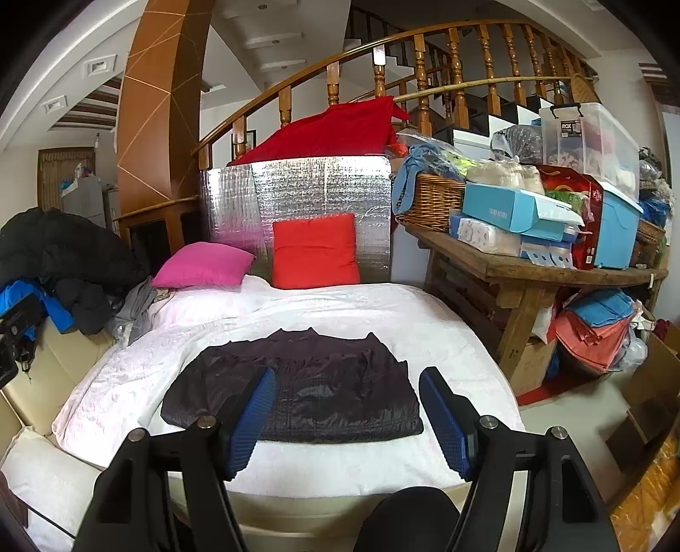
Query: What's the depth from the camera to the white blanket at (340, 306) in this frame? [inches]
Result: 36
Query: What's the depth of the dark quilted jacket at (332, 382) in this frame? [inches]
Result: 20
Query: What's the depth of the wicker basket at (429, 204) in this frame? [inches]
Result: 35
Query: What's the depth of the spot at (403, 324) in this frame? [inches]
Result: 31
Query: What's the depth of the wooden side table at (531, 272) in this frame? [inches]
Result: 23
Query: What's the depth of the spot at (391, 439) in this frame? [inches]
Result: 17
